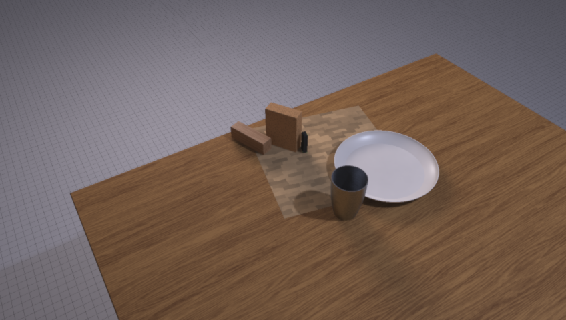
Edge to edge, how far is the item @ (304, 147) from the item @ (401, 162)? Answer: 3 inches
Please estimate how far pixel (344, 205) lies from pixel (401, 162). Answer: 10 inches
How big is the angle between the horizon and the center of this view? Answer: 43°
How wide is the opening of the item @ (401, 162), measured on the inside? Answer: 9 inches
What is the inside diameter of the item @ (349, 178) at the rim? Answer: 3 inches
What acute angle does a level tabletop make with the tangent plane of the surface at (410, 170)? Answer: 0°
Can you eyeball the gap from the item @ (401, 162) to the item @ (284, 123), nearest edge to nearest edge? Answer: 4 inches
